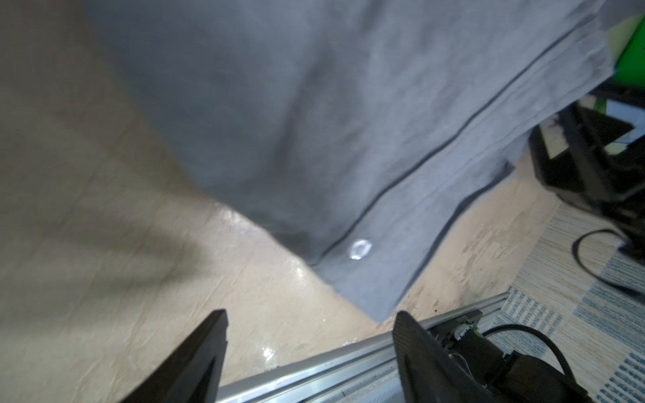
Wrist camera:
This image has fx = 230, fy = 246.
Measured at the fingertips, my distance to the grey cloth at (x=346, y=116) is 8.2 centimeters.
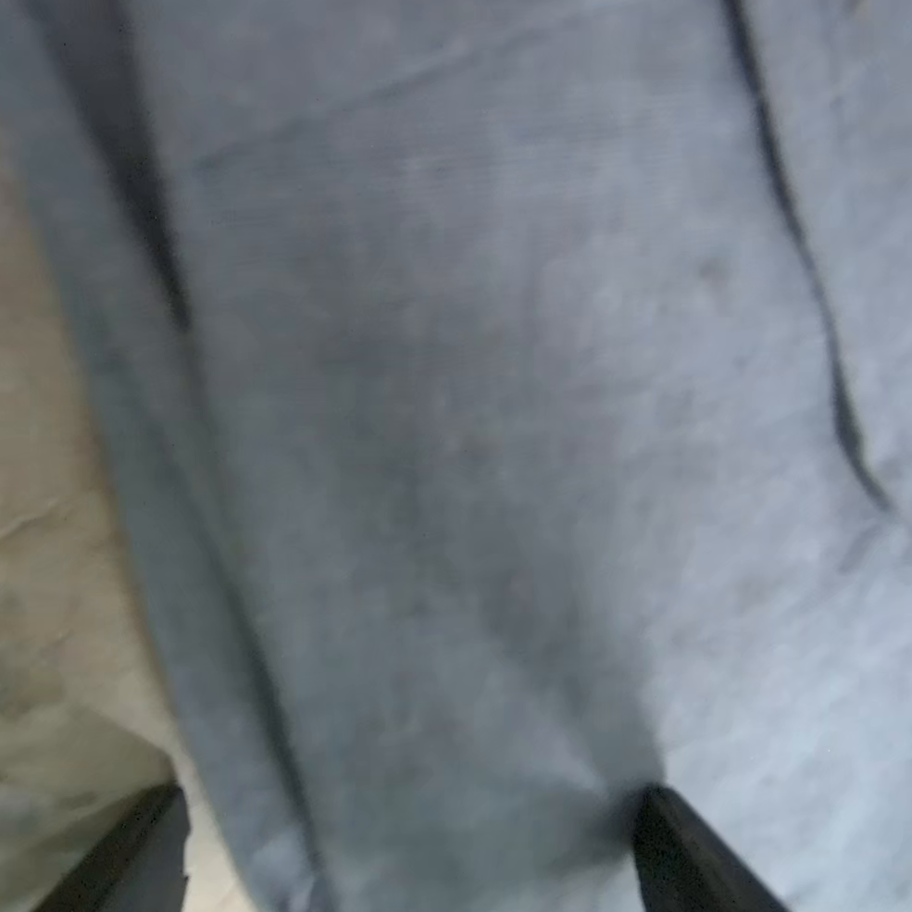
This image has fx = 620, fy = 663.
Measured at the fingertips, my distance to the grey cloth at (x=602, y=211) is 8.4 centimeters.
